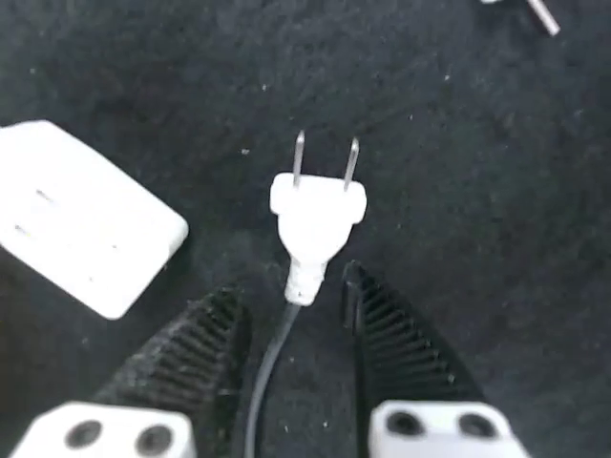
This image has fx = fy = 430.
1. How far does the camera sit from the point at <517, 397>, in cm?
14.5 cm
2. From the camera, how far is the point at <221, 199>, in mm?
120 mm
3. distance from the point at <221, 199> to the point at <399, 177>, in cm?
4.9 cm
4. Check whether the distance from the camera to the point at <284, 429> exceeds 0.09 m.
yes
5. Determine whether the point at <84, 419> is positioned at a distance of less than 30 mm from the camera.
no
